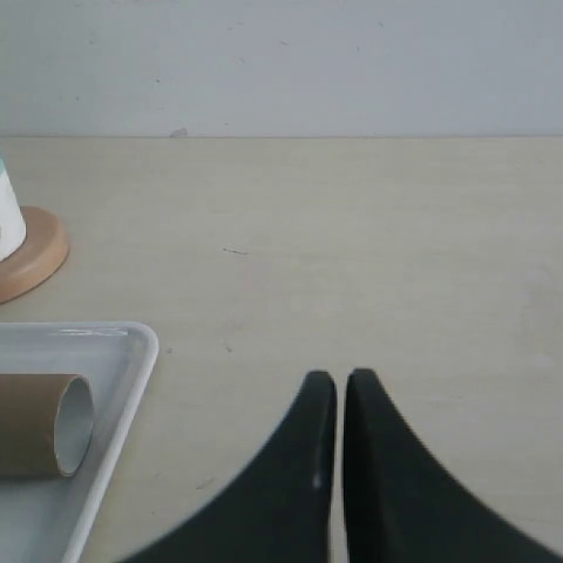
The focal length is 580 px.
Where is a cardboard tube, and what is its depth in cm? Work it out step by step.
Pixel: (33, 419)
Opposite edges: (32, 374), (32, 476)
Size in the image = 476 - 374 = 102 px
Physical size ~ 5.1 cm
Depth = focal length * physical size / size in the image = 580 * 5.1 / 102 = 29.0 cm
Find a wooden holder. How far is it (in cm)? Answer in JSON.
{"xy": [38, 258], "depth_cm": 45.3}
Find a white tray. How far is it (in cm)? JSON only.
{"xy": [31, 521], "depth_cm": 29.0}
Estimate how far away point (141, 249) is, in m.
0.492
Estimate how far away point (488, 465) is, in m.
0.311
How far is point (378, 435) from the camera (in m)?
0.090
